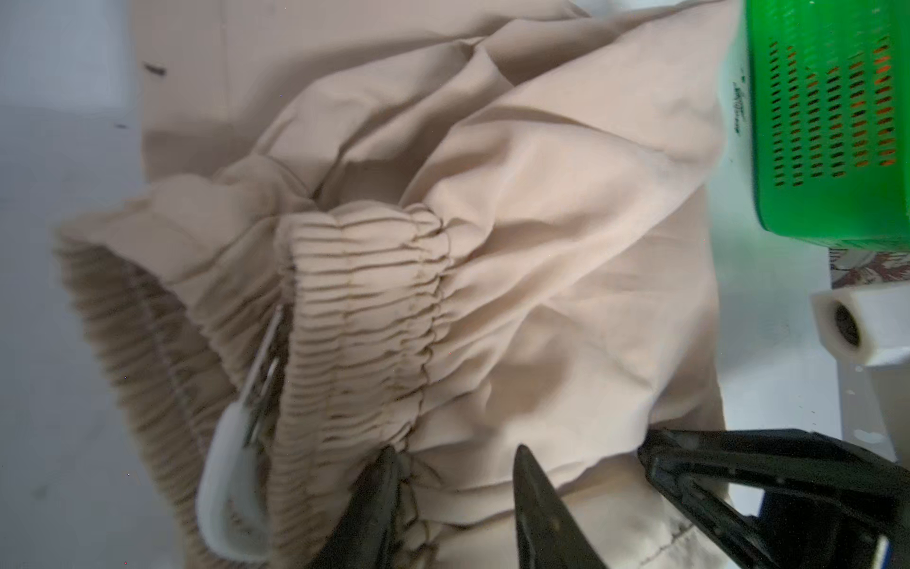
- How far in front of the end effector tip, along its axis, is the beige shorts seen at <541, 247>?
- 3.8 cm
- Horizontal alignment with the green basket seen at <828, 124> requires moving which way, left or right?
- right
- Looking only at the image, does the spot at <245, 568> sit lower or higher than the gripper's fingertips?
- lower
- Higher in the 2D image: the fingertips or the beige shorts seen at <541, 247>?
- the beige shorts seen at <541, 247>
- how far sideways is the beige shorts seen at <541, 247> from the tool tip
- right by 3.1 cm
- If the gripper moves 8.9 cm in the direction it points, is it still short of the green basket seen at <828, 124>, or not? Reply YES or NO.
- YES
